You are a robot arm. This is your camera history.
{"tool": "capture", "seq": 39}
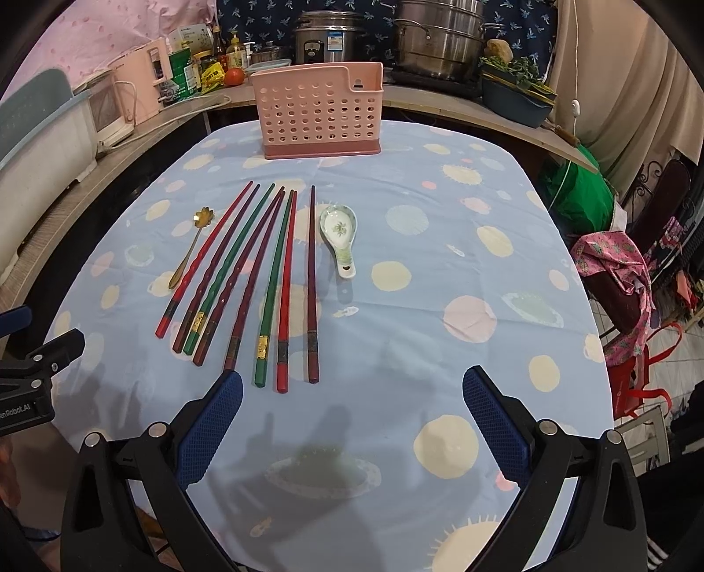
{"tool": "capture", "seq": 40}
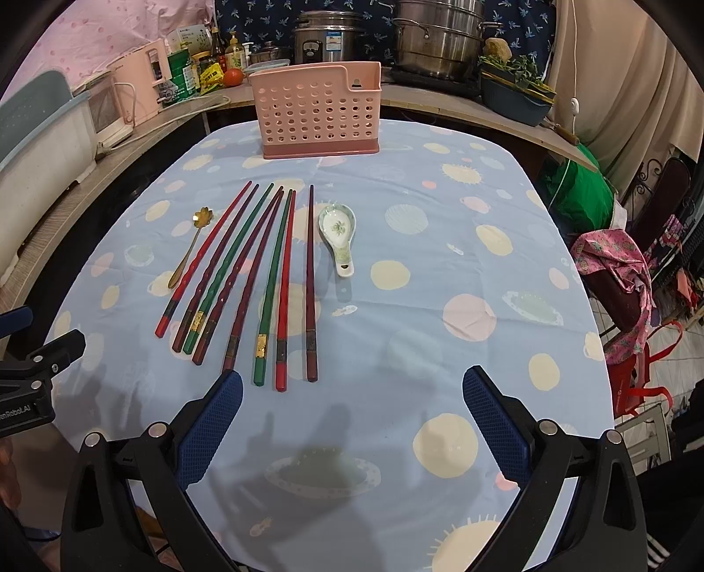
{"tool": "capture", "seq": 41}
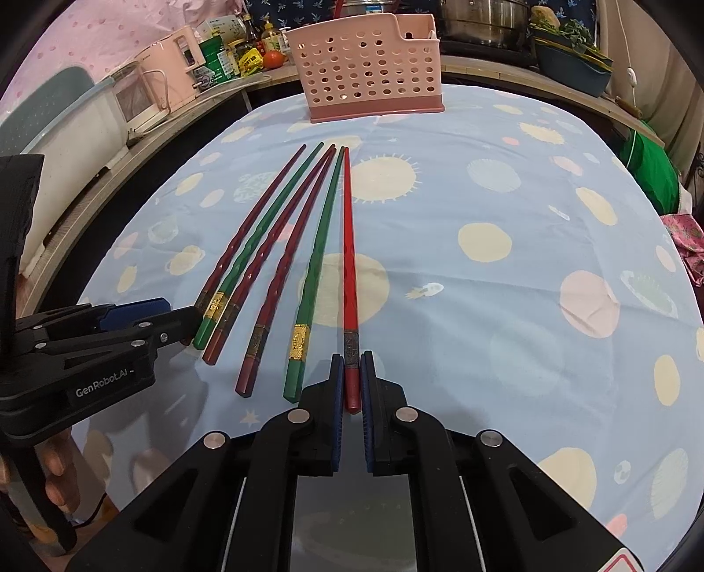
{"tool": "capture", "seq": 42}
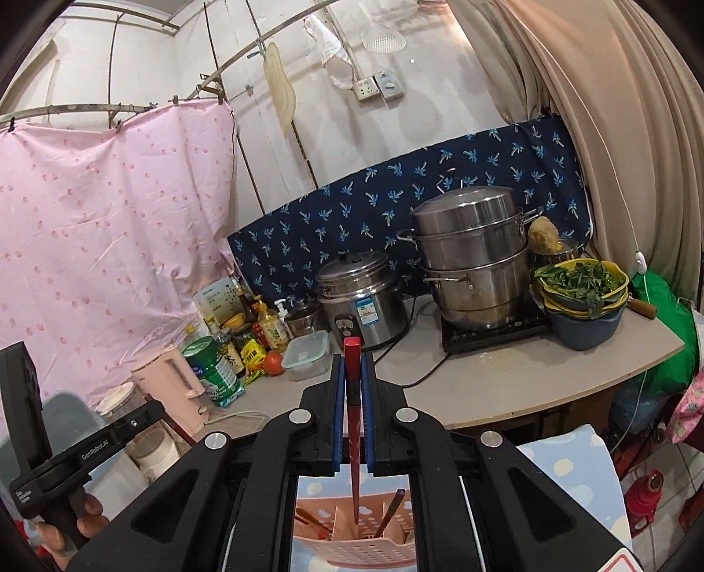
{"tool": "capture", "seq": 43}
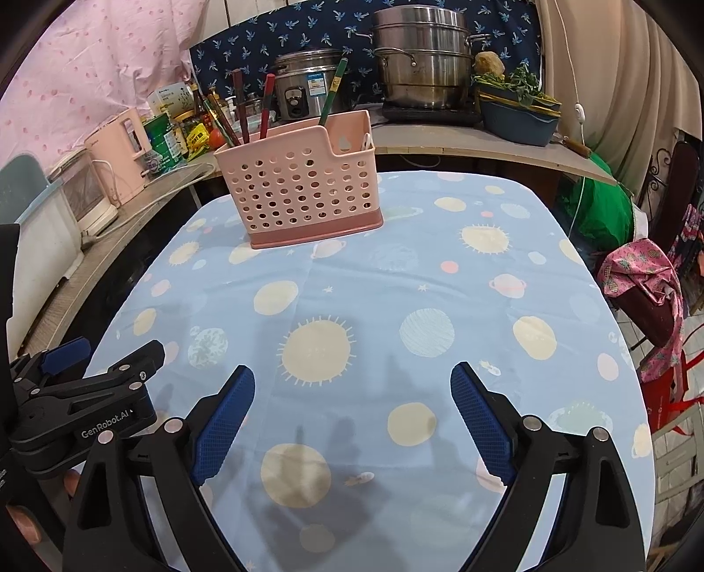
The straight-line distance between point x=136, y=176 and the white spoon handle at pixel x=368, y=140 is 66 cm.
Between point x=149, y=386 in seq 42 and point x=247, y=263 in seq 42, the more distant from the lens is point x=247, y=263 in seq 42.
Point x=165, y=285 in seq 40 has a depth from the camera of 23 cm.
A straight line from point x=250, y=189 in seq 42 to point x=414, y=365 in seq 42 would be 102 cm long.
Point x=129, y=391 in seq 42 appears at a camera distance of 46 cm.
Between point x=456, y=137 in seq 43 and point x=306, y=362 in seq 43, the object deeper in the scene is point x=456, y=137 in seq 43.
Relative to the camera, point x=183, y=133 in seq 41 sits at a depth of 42 cm.
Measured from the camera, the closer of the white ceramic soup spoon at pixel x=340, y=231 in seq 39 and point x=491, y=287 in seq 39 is point x=491, y=287 in seq 39.
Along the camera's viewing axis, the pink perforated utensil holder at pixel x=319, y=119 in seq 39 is 33 cm out.
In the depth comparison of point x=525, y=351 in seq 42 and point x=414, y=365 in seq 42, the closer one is point x=525, y=351 in seq 42.
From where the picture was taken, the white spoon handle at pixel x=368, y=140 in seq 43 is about 29 cm away.
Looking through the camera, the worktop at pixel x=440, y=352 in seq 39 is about 20 cm away.
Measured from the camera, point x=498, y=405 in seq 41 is 10 cm away.
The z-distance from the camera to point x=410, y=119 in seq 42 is 86 cm.
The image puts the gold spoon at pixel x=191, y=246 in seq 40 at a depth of 27 cm.
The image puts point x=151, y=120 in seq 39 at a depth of 45 cm.
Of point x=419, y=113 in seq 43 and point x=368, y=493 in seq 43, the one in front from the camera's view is point x=368, y=493 in seq 43.
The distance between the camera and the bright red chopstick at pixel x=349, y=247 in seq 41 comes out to 17 cm.
